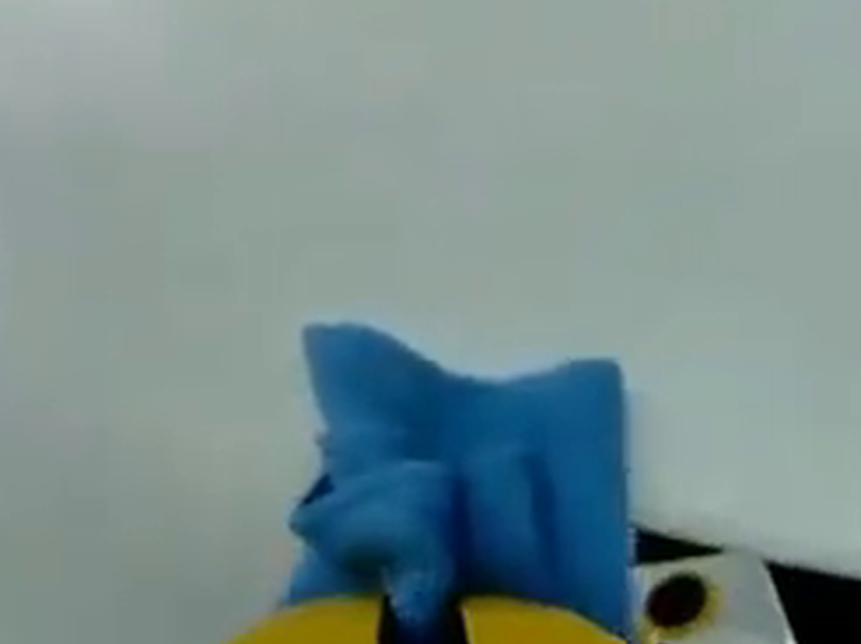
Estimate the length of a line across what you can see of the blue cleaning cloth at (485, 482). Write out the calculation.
True size ~ 4.9 cm
Edge pixels: (322, 474), (623, 489)
Size in pixels = sqrt((623 - 322)**2 + (489 - 474)**2) = 301 px
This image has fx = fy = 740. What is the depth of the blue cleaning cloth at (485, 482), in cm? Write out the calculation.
Depth = focal length * true size / size in pixels = 740 * 4.9 / 301 = 12.0 cm
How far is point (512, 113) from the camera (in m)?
0.179
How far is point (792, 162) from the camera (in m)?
0.145
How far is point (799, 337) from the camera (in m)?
0.130
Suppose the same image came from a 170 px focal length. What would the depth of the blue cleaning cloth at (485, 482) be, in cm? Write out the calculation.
Depth = focal length * true size / size in pixels = 170 * 4.9 / 301 = 2.8 cm
